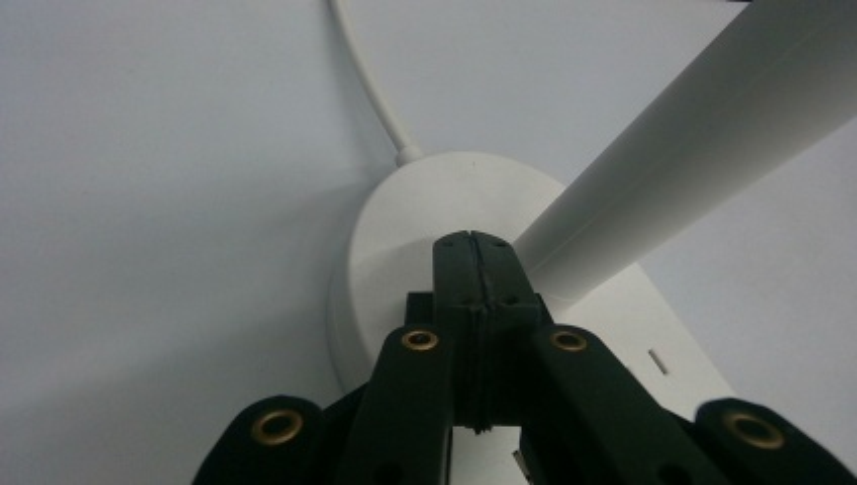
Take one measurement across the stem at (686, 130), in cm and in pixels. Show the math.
Actual size ≈ 2.0 cm
Edges: (662, 93), (728, 195)
Apparent size = √((728 - 662)² + (195 - 93)²) = 121 px
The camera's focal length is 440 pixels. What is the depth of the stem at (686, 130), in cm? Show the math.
Distance from the camera = focal length · actual size / apparent size = 440 · 2.0 / 121 = 7.3 cm
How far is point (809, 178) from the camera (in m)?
0.309
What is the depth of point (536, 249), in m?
0.086
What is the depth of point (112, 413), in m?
0.100
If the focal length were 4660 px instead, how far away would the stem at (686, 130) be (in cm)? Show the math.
Distance from the camera = focal length · actual size / apparent size = 4660 · 2.0 / 121 = 77.0 cm
